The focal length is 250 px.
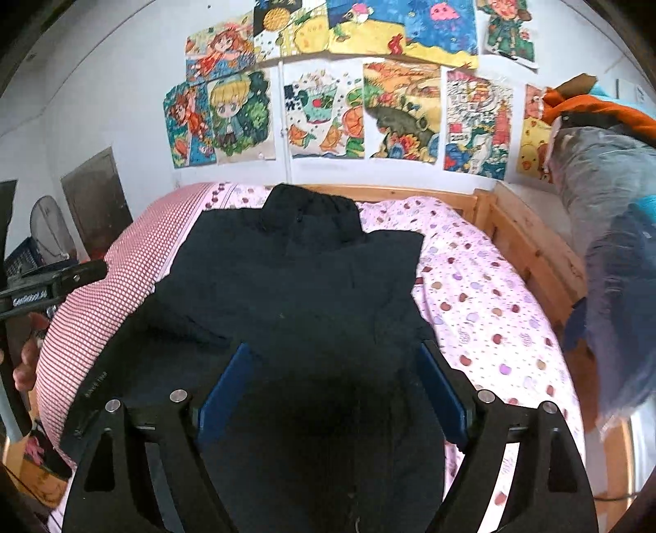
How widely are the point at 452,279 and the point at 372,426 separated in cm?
30.2

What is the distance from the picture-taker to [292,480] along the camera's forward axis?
0.180 m

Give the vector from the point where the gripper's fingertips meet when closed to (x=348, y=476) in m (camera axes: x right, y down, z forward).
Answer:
(0.017, 0.153, 0.057)

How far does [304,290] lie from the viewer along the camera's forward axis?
1.255 ft

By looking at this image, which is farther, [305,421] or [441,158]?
[441,158]

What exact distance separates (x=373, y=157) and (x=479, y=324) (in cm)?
66.5

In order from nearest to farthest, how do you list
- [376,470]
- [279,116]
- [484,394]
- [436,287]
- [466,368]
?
[484,394]
[376,470]
[466,368]
[436,287]
[279,116]

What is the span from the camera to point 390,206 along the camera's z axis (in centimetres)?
66.2

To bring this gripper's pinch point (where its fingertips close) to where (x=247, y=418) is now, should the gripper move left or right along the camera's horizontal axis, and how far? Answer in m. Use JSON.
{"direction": "left", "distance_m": 0.090}

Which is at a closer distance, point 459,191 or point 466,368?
point 466,368

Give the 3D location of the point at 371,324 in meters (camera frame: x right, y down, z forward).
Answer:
(0.060, 0.067, 0.356)

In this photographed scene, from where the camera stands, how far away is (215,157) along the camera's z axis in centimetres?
84.9

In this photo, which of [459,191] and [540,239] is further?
[459,191]

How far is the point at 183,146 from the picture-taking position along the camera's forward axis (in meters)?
0.830

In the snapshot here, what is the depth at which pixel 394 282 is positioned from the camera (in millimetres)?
408

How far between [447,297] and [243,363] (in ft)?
1.215

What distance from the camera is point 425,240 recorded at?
53.2 centimetres

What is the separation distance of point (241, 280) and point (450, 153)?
0.775 m

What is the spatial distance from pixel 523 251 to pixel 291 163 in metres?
0.802

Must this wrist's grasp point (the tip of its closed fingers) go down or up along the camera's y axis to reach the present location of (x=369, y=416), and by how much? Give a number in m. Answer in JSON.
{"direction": "down", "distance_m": 0.114}

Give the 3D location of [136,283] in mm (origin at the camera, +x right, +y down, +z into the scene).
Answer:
(-386, 13, 400)

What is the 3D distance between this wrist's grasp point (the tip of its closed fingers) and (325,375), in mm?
177

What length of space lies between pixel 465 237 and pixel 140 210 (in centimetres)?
148.1

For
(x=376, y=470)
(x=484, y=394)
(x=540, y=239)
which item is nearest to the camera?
(x=484, y=394)

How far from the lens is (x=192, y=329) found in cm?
34.0

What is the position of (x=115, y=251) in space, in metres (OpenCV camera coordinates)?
(-0.517, -0.063, 0.448)

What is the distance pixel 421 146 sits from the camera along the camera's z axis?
732 mm
